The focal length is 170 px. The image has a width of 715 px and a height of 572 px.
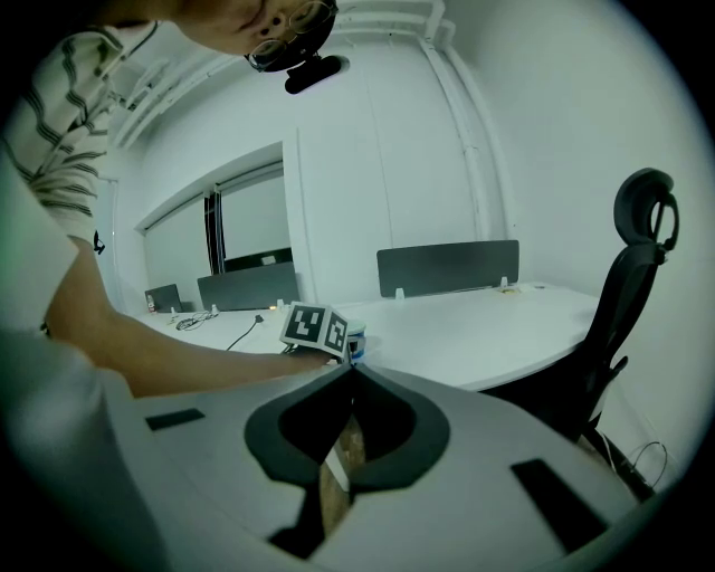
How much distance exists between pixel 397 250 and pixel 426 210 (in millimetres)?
326

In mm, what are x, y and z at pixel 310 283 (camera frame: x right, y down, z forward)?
(-262, 12, 955)

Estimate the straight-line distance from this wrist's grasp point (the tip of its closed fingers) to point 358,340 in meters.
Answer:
0.23

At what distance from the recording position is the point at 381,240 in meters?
0.90

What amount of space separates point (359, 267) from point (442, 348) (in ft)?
2.08

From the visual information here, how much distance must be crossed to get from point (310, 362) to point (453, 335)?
1.325ft

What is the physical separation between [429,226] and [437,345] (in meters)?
0.70

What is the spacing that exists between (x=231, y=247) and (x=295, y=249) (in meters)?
0.68

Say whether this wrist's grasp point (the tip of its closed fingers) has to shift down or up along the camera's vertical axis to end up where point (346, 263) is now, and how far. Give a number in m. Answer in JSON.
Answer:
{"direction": "up", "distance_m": 0.154}

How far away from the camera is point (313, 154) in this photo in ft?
2.77

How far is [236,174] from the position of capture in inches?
40.02

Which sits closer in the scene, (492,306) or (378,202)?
(492,306)

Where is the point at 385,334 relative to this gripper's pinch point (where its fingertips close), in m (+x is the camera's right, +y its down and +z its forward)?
(0.101, 0.112, 0.396)

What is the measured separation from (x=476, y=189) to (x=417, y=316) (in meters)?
0.79

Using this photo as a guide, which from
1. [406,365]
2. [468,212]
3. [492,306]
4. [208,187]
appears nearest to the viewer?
[406,365]

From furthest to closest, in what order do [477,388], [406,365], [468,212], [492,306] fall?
[468,212]
[492,306]
[406,365]
[477,388]

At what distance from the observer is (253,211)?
1099mm

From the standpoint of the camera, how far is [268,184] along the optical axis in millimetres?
1062

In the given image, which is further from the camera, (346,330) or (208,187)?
(208,187)

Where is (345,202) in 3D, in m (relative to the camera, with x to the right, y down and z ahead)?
(-0.053, -0.433, 0.881)

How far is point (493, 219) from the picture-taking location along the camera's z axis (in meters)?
0.80

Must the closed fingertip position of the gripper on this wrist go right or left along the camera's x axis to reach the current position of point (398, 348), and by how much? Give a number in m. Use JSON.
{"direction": "right", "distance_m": 0.120}

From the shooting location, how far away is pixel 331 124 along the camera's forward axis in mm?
803

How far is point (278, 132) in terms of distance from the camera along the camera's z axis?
2.680 feet

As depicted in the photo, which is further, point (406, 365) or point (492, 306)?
point (492, 306)

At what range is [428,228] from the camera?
0.87 metres

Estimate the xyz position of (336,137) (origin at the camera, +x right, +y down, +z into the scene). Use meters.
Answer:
(-0.109, -0.848, 0.818)
